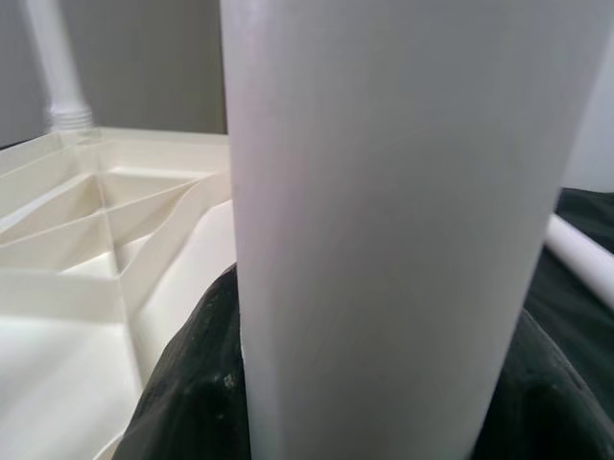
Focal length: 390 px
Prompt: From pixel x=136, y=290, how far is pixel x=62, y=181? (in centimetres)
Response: Straight line: 21.0 cm.

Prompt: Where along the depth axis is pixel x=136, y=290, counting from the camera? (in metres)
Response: Roughly 0.255 m from the viewpoint.

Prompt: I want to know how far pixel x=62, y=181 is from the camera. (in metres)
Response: 0.391 m from the camera.

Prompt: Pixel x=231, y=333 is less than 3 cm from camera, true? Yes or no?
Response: no

